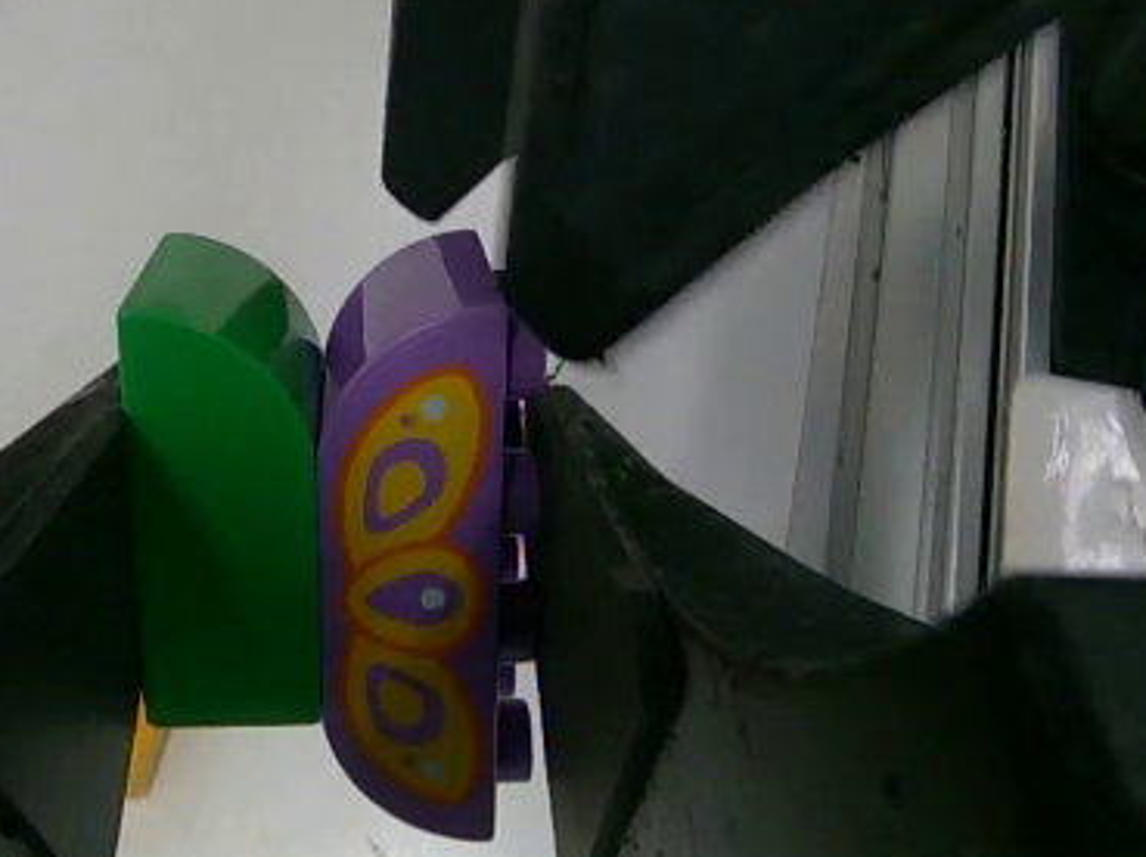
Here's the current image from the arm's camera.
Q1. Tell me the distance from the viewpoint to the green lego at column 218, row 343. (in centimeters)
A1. 11.9 centimeters

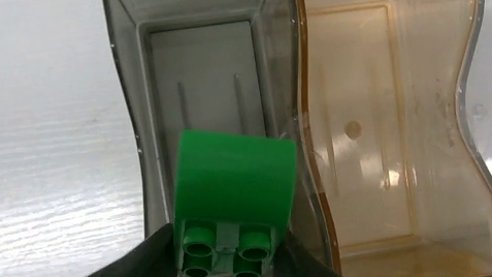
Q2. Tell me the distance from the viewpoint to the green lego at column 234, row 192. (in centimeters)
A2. 11.8 centimeters

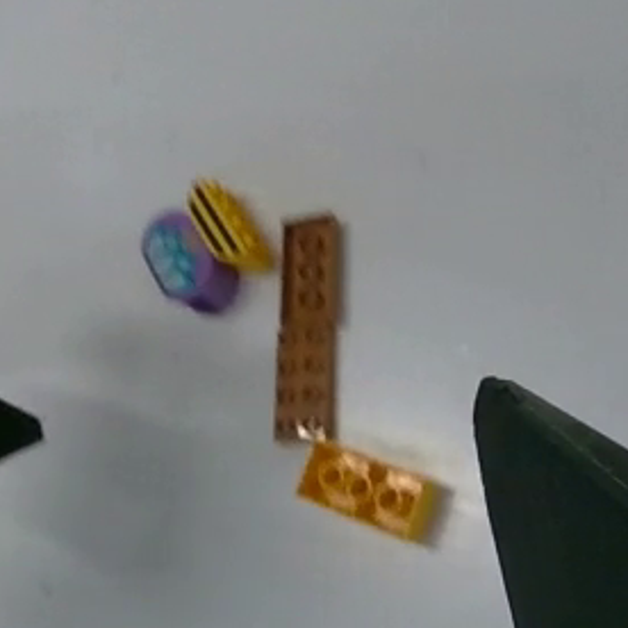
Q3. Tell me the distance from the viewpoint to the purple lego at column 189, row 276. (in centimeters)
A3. 51.4 centimeters

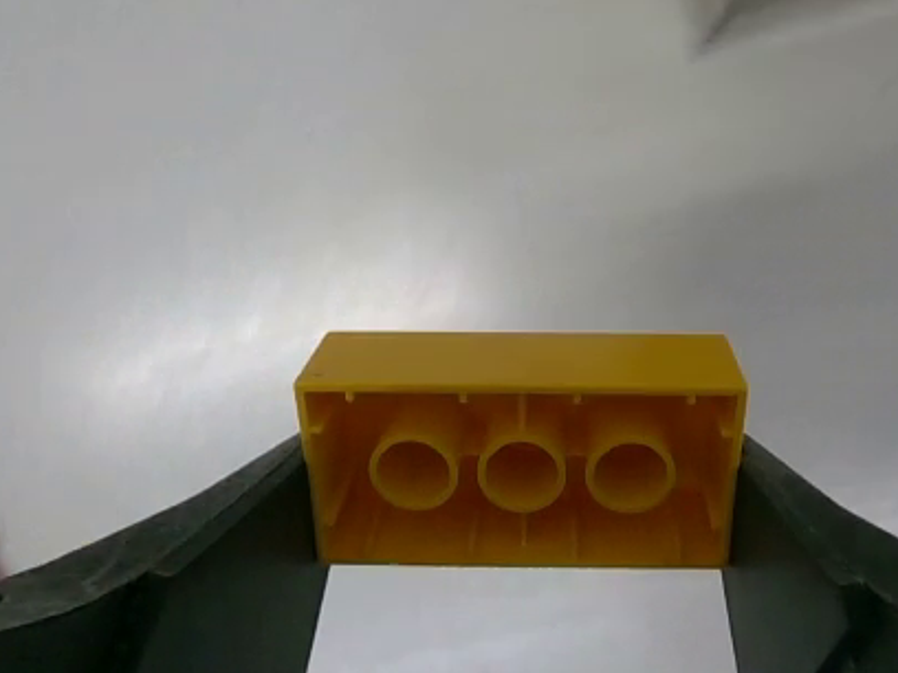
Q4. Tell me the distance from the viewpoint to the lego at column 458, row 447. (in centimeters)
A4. 12.6 centimeters

